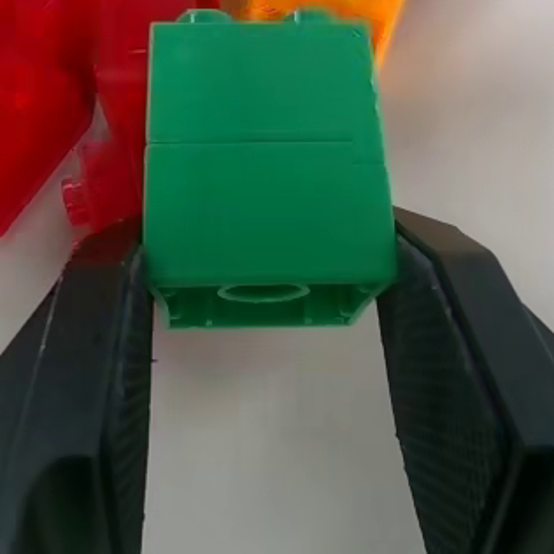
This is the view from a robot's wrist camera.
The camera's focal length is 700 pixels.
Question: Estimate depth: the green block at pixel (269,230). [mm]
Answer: Somewhere near 83 mm.

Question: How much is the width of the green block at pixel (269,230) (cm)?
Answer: 3 cm wide.

